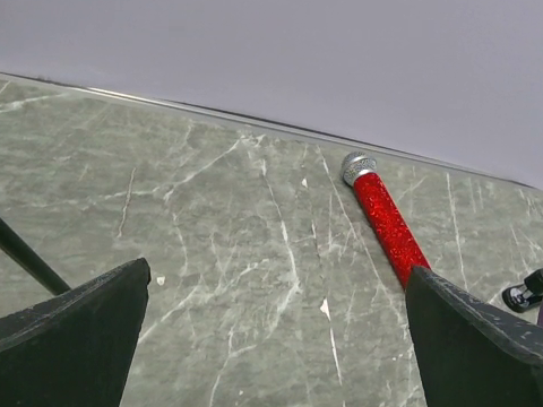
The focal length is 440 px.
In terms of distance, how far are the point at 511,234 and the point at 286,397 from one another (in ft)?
1.589

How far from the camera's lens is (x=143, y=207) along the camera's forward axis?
502mm

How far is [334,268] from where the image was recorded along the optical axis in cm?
52.4

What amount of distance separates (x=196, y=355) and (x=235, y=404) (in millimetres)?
56

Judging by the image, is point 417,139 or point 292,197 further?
point 417,139

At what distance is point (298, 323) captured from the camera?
45.7 centimetres

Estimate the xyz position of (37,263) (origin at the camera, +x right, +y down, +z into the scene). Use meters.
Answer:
(-0.165, 0.043, 0.318)

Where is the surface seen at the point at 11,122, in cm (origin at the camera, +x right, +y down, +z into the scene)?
(-30.1, -9.4, 53.0)

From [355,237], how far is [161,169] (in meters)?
0.260

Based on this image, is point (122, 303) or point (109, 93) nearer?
point (122, 303)

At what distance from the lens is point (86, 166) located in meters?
0.518

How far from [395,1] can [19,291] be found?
0.538 metres

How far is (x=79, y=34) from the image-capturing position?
583 millimetres

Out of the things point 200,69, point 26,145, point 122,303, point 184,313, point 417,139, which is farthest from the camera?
point 417,139

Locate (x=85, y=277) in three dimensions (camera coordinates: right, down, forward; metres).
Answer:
(-0.176, 0.070, 0.424)

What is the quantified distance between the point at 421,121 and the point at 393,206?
0.207 meters

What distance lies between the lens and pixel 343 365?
439mm

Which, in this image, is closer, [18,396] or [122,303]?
[18,396]

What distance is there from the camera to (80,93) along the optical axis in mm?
601

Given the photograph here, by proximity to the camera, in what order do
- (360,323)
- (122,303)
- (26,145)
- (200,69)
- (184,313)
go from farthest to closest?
(200,69) > (26,145) > (360,323) > (184,313) > (122,303)

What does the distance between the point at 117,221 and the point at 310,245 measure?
22.2 cm

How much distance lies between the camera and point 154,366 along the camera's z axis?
1.265ft

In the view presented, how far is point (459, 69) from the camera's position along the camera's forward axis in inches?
25.31
